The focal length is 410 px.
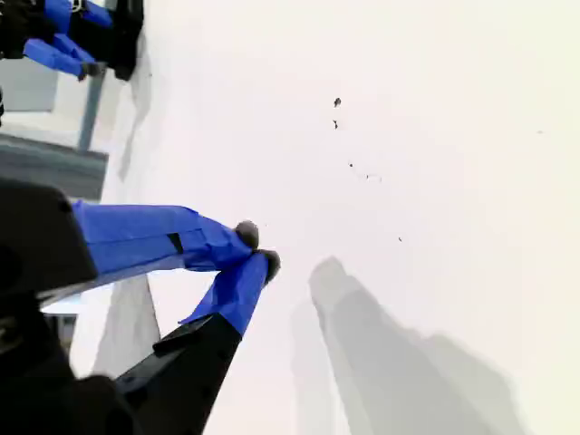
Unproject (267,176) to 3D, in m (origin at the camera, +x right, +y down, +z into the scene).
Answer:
(-0.013, -0.020, 0.205)

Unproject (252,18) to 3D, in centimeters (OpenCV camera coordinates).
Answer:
(-2.5, -11.9, 24.7)

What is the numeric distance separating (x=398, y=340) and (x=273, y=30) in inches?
6.86

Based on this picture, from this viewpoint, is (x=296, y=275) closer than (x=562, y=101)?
No

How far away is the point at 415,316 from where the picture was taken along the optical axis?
120 millimetres

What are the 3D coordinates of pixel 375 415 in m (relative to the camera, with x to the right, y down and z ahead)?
(0.025, 0.061, 0.127)

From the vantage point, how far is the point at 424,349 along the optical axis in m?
0.116

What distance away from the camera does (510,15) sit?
0.349 ft

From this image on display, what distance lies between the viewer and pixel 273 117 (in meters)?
0.208

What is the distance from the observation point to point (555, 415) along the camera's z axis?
0.086 metres

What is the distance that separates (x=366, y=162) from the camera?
14.5 centimetres

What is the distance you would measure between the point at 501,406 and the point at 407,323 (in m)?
0.032

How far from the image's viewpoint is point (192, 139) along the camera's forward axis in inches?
12.41

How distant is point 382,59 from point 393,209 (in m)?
0.055

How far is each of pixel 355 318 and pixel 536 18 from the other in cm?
10.0

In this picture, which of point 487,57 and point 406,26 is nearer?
point 487,57

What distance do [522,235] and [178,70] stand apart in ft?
1.140

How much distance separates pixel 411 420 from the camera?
0.116 meters

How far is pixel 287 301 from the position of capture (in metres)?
0.176

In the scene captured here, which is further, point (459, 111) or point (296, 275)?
point (296, 275)

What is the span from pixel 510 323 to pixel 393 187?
53mm

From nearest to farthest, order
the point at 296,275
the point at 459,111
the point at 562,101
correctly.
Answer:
1. the point at 562,101
2. the point at 459,111
3. the point at 296,275

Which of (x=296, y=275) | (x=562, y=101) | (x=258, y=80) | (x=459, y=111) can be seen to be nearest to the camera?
(x=562, y=101)
